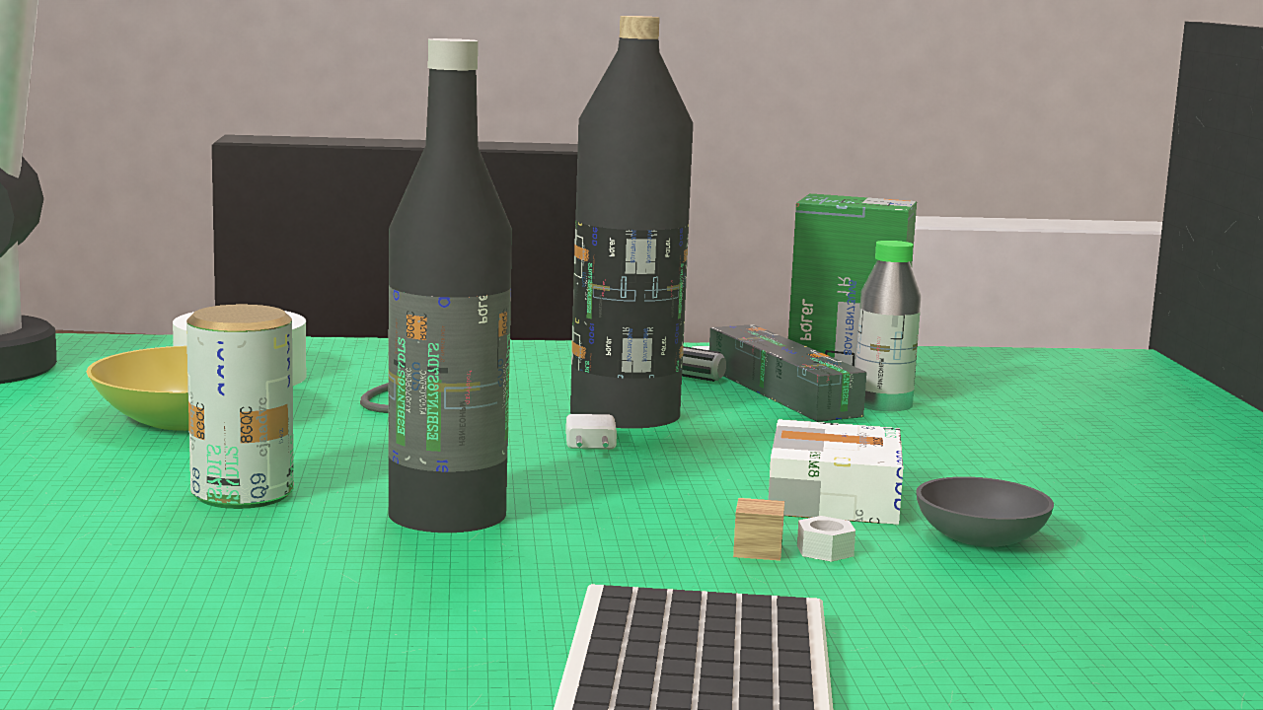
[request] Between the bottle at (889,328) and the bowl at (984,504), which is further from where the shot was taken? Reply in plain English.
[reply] The more distant is the bottle.
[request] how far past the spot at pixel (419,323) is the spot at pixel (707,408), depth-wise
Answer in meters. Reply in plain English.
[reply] 0.34 m more distance.
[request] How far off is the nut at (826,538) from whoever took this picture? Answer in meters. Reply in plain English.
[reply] The camera is 1.01 m from the nut at (826,538).
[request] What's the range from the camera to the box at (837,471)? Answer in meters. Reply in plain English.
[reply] Roughly 1.08 m.
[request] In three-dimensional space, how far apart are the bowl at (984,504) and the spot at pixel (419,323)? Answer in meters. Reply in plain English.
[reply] roughly 0.39 m
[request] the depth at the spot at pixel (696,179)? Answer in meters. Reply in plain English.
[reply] About 4.18 m from the camera.
